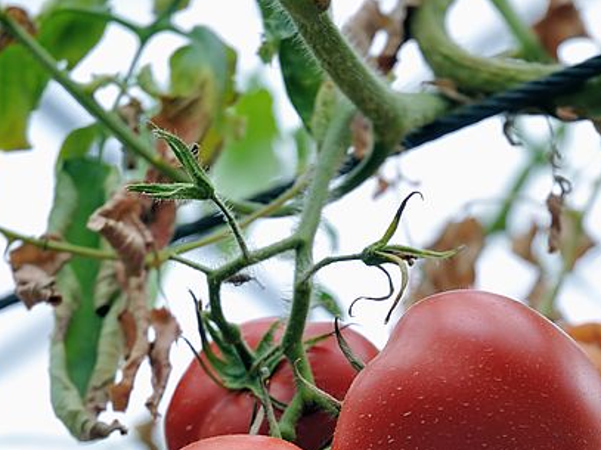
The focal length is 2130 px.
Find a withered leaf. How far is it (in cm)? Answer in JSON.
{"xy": [129, 288], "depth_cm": 58.7}
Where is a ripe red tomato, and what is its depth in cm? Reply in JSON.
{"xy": [473, 438], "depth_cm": 50.6}
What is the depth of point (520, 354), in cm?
51.1
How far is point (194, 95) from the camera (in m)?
0.658
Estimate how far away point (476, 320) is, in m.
0.517
